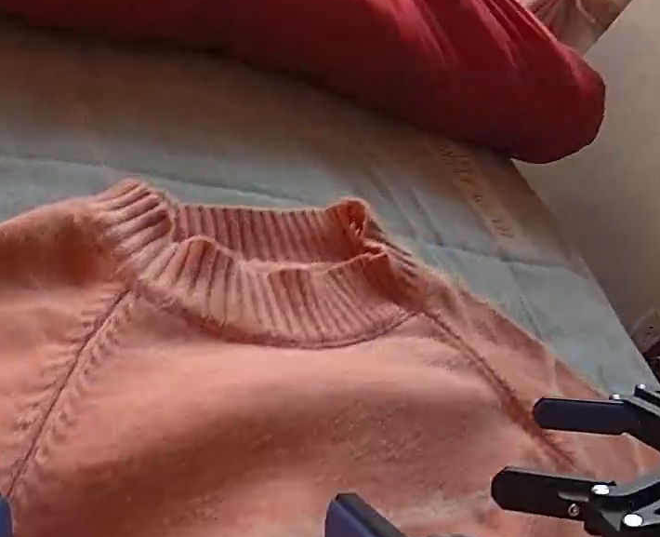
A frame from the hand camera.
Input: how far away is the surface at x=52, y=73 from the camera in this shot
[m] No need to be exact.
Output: 0.35
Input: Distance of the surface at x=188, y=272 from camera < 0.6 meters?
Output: Yes
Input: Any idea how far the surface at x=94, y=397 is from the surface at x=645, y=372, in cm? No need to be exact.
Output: 58
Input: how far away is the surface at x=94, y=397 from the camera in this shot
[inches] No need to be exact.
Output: 8
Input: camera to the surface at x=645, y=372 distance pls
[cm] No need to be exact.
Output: 63
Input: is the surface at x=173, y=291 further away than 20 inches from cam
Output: No
